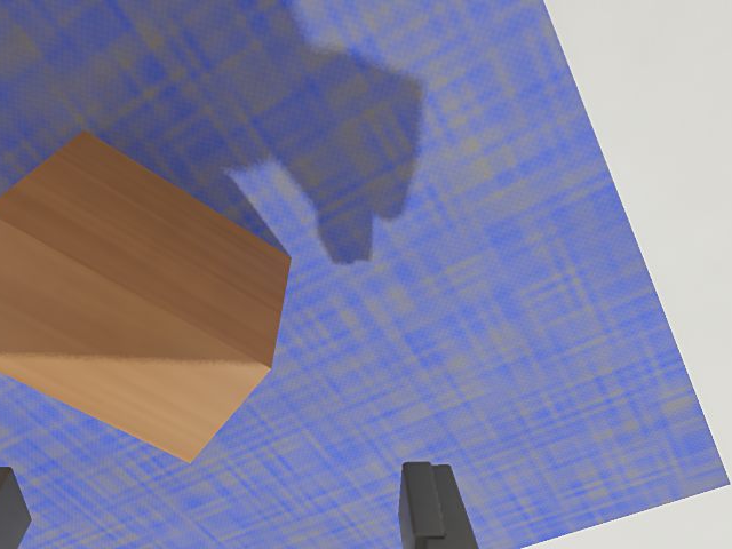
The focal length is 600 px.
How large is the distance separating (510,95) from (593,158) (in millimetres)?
31

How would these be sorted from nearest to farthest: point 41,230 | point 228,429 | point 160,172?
point 41,230 < point 160,172 < point 228,429

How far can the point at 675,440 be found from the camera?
232mm

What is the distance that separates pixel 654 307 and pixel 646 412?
0.155 ft

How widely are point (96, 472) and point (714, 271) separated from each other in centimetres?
23.9

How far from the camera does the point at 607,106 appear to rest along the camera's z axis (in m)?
0.167

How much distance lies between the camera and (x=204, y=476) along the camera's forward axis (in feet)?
0.789

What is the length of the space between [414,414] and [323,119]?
0.380 feet

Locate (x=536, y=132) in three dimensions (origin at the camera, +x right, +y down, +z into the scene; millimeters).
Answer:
(47, -40, 169)

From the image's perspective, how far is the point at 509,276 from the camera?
19.4cm

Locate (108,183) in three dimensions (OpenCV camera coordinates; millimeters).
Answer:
(-68, -24, 154)

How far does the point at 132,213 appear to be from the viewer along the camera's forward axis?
0.151 m

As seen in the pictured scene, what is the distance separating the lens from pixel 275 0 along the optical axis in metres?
0.150

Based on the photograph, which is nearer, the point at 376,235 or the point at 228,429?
the point at 376,235

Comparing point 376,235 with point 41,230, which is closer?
point 41,230

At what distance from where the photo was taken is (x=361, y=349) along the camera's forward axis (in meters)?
0.208

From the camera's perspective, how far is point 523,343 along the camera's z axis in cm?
20.8
